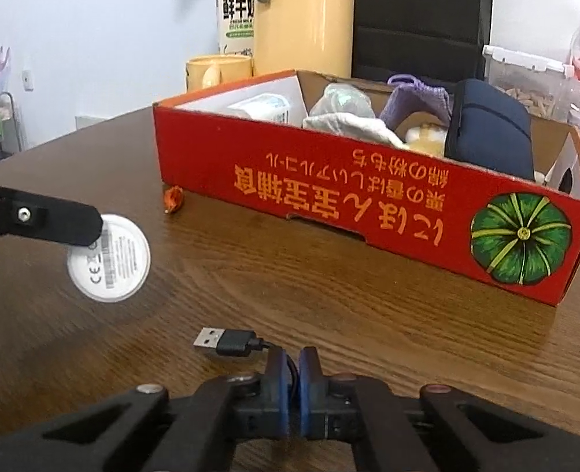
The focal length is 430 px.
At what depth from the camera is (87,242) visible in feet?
0.57

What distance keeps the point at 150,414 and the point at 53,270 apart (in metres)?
0.22

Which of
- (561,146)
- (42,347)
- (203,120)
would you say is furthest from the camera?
(561,146)

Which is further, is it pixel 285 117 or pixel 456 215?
pixel 285 117

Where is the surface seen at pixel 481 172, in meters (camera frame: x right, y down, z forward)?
(0.103, -0.035, 0.214)

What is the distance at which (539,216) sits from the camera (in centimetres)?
20.5

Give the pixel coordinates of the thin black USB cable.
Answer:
(233, 341)

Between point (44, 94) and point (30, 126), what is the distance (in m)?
0.23

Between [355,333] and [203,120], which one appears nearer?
[355,333]

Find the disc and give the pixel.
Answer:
[109, 258]

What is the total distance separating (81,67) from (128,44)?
27.5cm

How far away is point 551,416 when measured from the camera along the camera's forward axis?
15.6 centimetres

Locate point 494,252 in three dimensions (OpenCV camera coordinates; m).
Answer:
(0.119, 0.009, 0.230)

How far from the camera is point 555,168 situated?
370mm

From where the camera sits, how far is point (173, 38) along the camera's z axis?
95.5 centimetres

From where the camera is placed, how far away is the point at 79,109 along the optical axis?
1.28 metres

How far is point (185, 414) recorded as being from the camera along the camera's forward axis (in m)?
0.08

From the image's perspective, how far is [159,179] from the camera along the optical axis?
1.244ft

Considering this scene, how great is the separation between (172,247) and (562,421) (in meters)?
0.25
